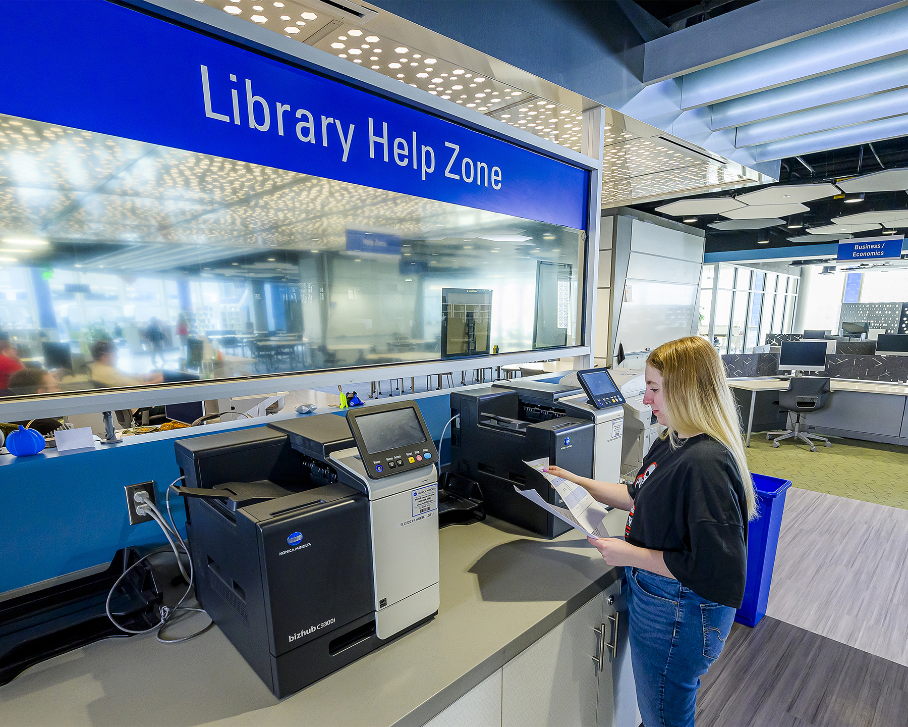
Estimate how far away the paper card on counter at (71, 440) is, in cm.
118.1
